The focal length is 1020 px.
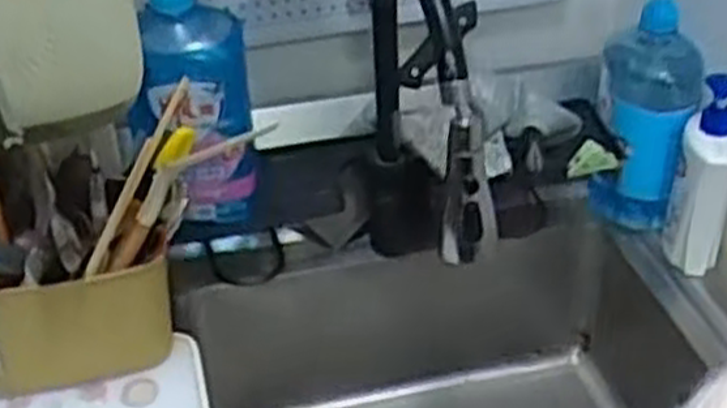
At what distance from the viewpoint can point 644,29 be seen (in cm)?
102.8

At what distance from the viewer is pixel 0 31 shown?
2.374ft

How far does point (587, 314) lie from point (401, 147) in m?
0.32

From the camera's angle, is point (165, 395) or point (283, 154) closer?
point (165, 395)

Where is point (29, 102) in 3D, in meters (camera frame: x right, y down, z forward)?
(-0.247, -0.075, 0.754)

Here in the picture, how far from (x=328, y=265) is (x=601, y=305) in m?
0.32

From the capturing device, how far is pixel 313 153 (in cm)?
107.3

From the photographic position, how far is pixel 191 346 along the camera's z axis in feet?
3.15

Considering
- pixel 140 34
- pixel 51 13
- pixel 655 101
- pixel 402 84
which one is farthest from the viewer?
pixel 402 84

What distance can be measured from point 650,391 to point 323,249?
42.9 cm

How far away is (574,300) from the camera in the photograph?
3.782 ft

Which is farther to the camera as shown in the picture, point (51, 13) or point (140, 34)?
point (140, 34)

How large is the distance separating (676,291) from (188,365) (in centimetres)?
49.9

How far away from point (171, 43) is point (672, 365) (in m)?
0.69

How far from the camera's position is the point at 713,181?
95.8 centimetres

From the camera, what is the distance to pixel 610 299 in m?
1.15

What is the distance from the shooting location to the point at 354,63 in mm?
1155

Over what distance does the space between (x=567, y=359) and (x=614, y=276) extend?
0.14m

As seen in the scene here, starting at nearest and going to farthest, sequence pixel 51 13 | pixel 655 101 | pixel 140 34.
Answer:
pixel 51 13 < pixel 140 34 < pixel 655 101

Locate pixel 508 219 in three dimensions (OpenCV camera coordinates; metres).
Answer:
(0.165, 0.018, 1.163)

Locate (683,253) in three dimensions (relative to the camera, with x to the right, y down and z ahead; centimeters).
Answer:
(31.5, 4.9, 100.9)

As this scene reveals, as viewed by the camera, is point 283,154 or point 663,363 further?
point 663,363

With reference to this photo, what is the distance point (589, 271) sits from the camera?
1.12 metres
